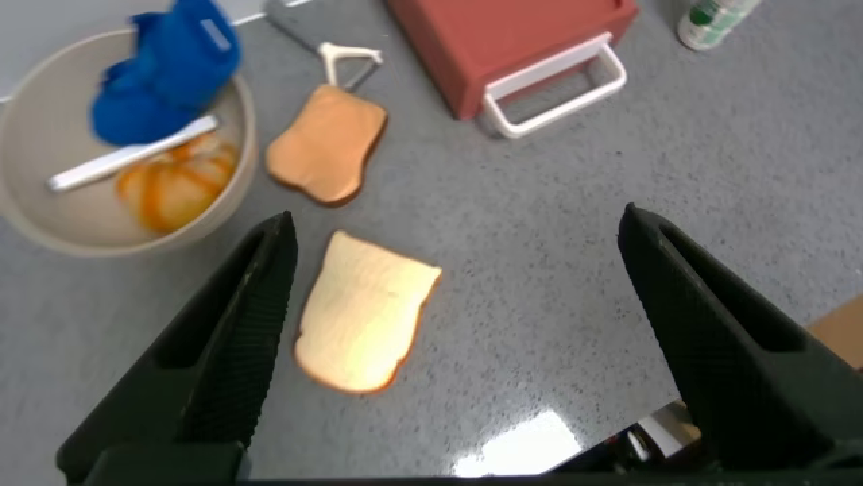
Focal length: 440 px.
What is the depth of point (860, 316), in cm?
47.3
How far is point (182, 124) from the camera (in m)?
0.40
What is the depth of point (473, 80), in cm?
39.8
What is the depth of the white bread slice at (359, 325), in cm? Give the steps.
True size ~ 13.0 cm
Edges: (335, 388), (388, 251)
Size in the image = sqrt((388 - 335)**2 + (388 - 251)**2) = 147 px
Distance = focal length * true size / size in the image = 440 * 13.0 / 147 = 38.9 cm
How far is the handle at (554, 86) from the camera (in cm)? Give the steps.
True size ~ 6.0 cm
Edges: (543, 61), (567, 115)
Size in the image = sqrt((567 - 543)**2 + (115 - 61)**2) = 59 px
Distance = focal length * true size / size in the image = 440 * 6.0 / 59 = 44.7 cm
